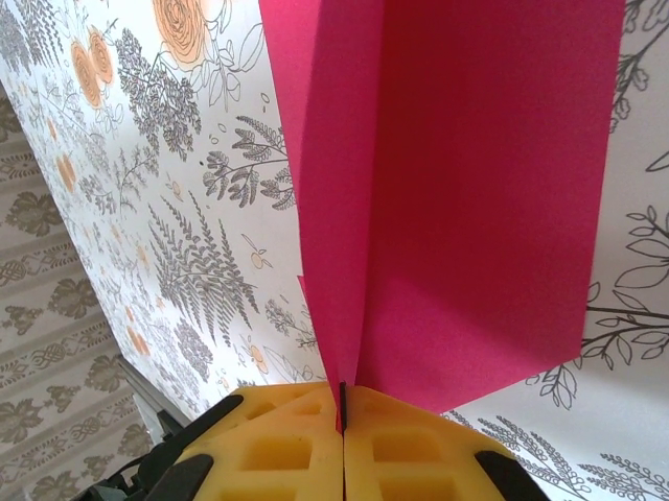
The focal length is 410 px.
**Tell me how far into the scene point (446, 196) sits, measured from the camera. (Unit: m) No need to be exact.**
It's roughly 0.09 m from the lens.

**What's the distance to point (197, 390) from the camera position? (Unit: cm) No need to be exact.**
About 36 cm.

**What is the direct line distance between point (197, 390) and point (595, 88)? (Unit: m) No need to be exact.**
That's roughly 0.37 m.

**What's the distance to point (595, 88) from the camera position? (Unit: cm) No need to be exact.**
It's roughly 7 cm from the lens.

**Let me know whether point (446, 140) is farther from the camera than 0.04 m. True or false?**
true

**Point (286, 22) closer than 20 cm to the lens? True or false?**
true

